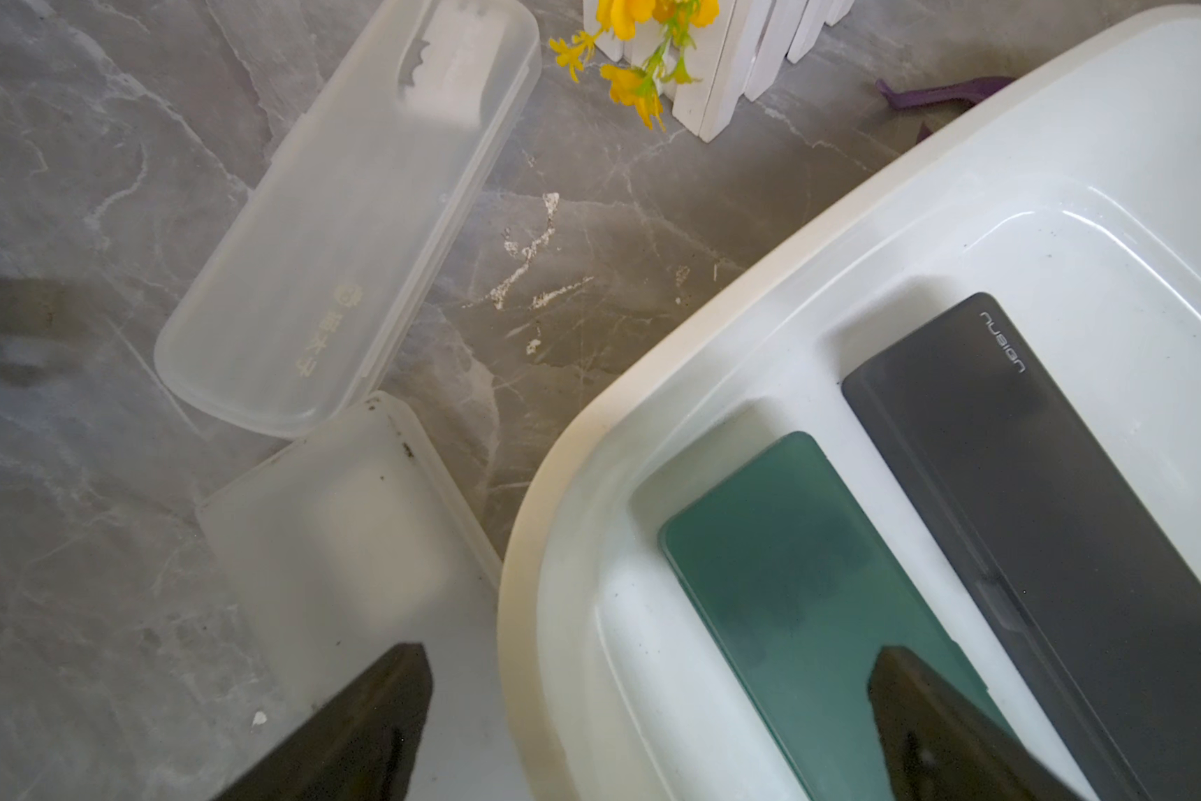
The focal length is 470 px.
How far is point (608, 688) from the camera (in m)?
0.163
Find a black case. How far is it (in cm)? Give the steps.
Location: (1185, 735)
Edges: (1003, 645), (1161, 530)
Size in pixels = sqrt((1161 - 1003)^2 + (645 - 530)^2) = 195 px
Real size: about 7.4 cm
Depth = focal length * real size / size in pixels = 470 * 7.4 / 195 = 17.8 cm
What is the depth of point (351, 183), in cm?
20.6
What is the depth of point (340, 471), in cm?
16.2
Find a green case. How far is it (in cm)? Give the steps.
Location: (798, 586)
Edges: (751, 699), (913, 586)
Size in pixels = sqrt((913 - 751)^2 + (699 - 586)^2) = 198 px
Real size: about 7.0 cm
Depth = focal length * real size / size in pixels = 470 * 7.0 / 198 = 16.6 cm
